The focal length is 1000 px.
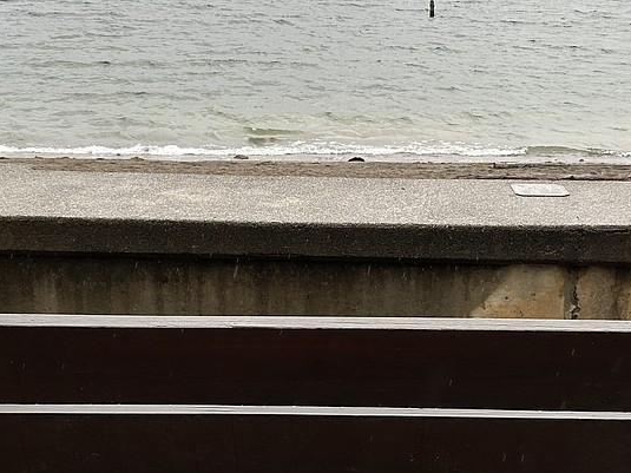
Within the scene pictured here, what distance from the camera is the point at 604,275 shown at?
4314 mm

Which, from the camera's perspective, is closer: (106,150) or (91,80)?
(106,150)

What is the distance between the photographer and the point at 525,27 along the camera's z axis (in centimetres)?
4513

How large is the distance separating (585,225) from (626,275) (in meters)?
0.32

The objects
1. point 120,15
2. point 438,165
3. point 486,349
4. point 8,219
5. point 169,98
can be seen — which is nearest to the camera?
point 486,349

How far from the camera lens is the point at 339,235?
166 inches

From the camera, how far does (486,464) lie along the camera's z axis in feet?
7.09

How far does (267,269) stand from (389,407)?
231cm

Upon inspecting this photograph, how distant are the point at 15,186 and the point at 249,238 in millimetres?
1384

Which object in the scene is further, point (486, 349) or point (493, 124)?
point (493, 124)

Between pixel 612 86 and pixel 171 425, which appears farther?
pixel 612 86

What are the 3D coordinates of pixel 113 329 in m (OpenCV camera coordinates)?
(-0.41, 0.19, 2.01)

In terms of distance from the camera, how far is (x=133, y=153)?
16462mm

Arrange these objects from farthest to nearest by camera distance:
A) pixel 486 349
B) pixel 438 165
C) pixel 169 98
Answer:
pixel 169 98, pixel 438 165, pixel 486 349

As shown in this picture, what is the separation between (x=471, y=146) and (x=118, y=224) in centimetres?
1401

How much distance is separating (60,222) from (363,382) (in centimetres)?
256

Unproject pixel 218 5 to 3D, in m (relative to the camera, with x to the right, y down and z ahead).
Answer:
(-5.09, -12.13, 53.90)

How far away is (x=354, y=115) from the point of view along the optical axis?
21276 mm

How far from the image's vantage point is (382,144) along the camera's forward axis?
18025 mm

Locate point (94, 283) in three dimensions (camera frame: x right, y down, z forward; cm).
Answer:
(-98, 21, 446)

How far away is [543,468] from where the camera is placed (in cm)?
215

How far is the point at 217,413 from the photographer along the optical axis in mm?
2110

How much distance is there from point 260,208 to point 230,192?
0.39 metres
